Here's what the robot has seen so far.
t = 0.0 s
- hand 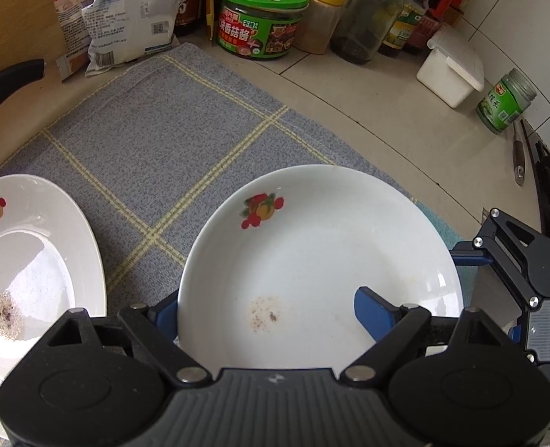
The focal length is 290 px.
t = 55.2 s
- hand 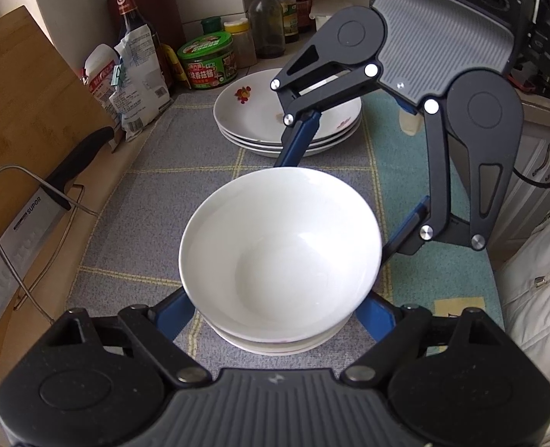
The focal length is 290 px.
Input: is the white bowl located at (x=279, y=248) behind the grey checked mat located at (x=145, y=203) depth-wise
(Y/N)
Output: N
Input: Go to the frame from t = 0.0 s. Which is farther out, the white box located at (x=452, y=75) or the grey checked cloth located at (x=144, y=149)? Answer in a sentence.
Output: For the white box located at (x=452, y=75) versus the grey checked cloth located at (x=144, y=149), the deeper object is the white box.
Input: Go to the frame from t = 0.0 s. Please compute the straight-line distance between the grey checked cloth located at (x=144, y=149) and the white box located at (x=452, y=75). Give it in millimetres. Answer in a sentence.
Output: The white box located at (x=452, y=75) lies at a distance from the grey checked cloth located at (x=144, y=149) of about 435 millimetres.
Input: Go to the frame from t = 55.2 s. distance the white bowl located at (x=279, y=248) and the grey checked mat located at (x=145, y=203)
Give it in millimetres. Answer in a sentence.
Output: Going straight from the white bowl located at (x=279, y=248) to the grey checked mat located at (x=145, y=203) covers 210 millimetres.
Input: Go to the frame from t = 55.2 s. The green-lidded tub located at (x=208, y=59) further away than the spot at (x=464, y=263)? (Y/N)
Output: Y
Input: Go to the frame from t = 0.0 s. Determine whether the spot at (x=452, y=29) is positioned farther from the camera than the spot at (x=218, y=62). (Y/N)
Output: Y
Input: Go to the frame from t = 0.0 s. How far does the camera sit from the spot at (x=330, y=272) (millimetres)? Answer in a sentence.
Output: The distance from the camera to the spot at (x=330, y=272) is 173 millimetres.
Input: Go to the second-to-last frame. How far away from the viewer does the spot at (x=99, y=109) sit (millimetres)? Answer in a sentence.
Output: The estimated depth of the spot at (x=99, y=109) from the camera is 218 millimetres.
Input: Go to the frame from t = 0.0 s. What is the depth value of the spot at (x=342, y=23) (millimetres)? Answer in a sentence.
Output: The spot at (x=342, y=23) appears at a camera distance of 307 millimetres.
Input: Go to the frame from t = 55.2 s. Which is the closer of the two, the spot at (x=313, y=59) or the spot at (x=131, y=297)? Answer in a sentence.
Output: Depth-wise, of the spot at (x=313, y=59) and the spot at (x=131, y=297), the nearer is the spot at (x=313, y=59).
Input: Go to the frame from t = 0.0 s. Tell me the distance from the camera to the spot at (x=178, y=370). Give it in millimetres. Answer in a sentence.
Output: The spot at (x=178, y=370) lies at roughly 62 millimetres from the camera.
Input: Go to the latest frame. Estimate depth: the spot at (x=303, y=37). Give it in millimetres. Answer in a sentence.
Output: The spot at (x=303, y=37) sits 601 millimetres from the camera.
